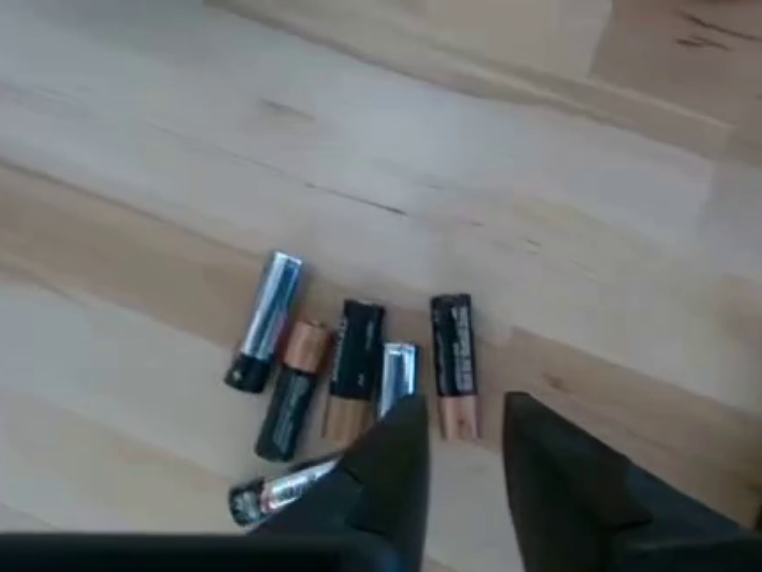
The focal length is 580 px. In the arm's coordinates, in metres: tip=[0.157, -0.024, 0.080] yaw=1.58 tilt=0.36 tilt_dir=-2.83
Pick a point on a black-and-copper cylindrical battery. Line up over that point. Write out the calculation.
Black-and-copper cylindrical battery: at (307, 341)
Spot straight below the gripper: (467, 376)
Offset right in the image ≈ -0.052 m
Offset up in the image ≈ 0.010 m
Image right, in the arm's axes = (cos(yaw), sin(yaw)) = (cos(1.58), sin(1.58)) = (-0.009, 1.000)
Image up, in the arm's axes = (-sin(yaw), cos(yaw)) = (-1.000, -0.009)
Move = offset right × image right + offset up × image up = -0.052 × (-0.009, 1.000) + 0.010 × (-1.000, -0.009) = (-0.010, -0.052) m
New position = tip + move = (0.157, -0.024) + (-0.010, -0.052) = (0.147, -0.076) m
Distance to move = √((-0.010)² + (-0.052)²) = 0.053 m
Lined up already (within 0.02 m)? 0.053 ≥ 0.02, so no
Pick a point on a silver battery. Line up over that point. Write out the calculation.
Silver battery: at (403, 352)
Spot straight below the gripper: (467, 376)
Offset right in the image ≈ -0.021 m
Offset up in the image ≈ 0.007 m
Image right, in the arm's axes = (cos(yaw), sin(yaw)) = (cos(1.58), sin(1.58)) = (-0.009, 1.000)
Image up, in the arm's axes = (-sin(yaw), cos(yaw)) = (-1.000, -0.009)
Move = offset right × image right + offset up × image up = -0.021 × (-0.009, 1.000) + 0.007 × (-1.000, -0.009) = (-0.007, -0.021) m
New position = tip + move = (0.157, -0.024) + (-0.007, -0.021) = (0.150, -0.045) m
Distance to move = √((-0.007)² + (-0.021)²) = 0.022 m
Lined up already (within 0.02 m)? 0.022 ≥ 0.02, so no
